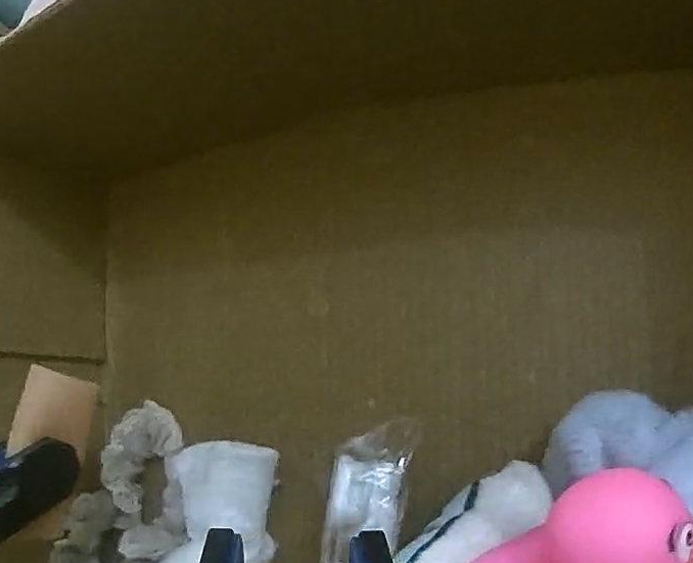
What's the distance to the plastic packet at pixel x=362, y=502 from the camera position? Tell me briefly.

Depth: 0.152 meters.

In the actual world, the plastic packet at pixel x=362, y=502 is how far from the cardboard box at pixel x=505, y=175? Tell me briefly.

Best guess: 0.106 meters.

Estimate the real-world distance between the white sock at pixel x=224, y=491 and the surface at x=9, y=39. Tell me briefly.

Straight line: 0.153 meters.

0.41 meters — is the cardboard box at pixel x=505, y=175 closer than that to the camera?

Yes

